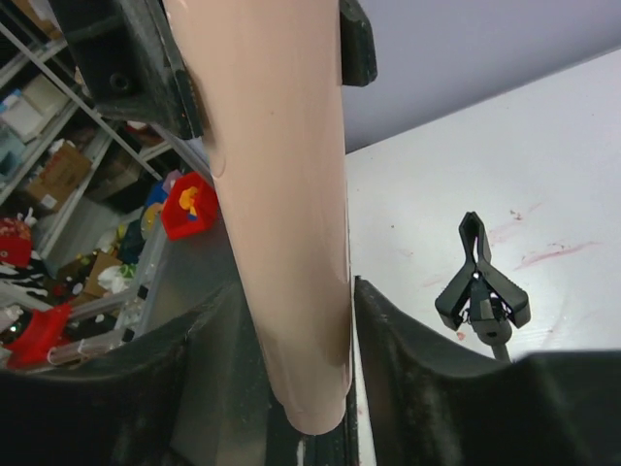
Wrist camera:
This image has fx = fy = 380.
Which is the closer of the two, point column 147, row 190 or point column 212, row 327?

Point column 212, row 327.

In terms of distance to the camera, which is greater: point column 520, row 55 or point column 75, row 249?

Point column 75, row 249.

farther from camera: point column 358, row 325 than point column 78, row 121? Return a boolean.

False

Roughly how far is point column 75, row 249 from point column 147, row 190 in the actual scene? Don't use digits.

Sixty centimetres.

Can you tell how far point column 100, row 180 is from the camera? Don't use digits.

Two hundred fifty-eight centimetres.

